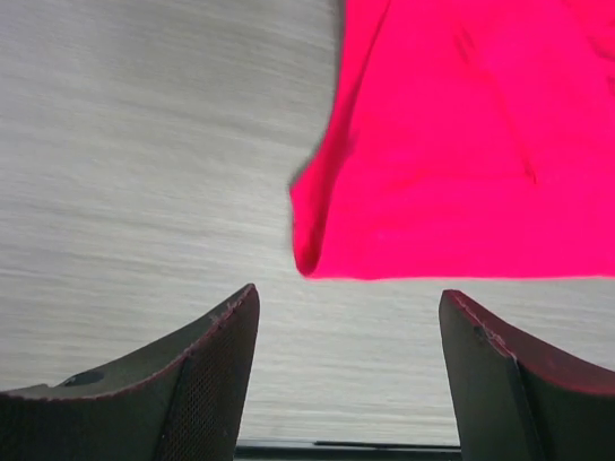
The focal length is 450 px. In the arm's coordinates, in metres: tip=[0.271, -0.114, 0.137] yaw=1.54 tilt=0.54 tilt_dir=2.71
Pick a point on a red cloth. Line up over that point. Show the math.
Red cloth: at (526, 130)
Spot straight below the gripper: (307, 194)
Error right in the picture ≈ 0.135 m
Error up in the picture ≈ 0.034 m
Picture right, in the arm's axes = (cos(yaw), sin(yaw)) = (cos(1.54), sin(1.54)) = (0.031, 1.000)
Picture up, in the arm's axes = (-sin(yaw), cos(yaw)) = (-1.000, 0.031)
Move = error right × picture right + error up × picture up = 0.135 × (0.031, 1.000) + 0.034 × (-1.000, 0.031) = (-0.030, 0.136) m
Target = tip + move = (0.271, -0.114) + (-0.030, 0.136) = (0.241, 0.022) m
Distance to move = √((-0.030)² + 0.136²) = 0.139 m
Lined up to begin with (within 0.02 m)? 0.139 ≥ 0.02, so no
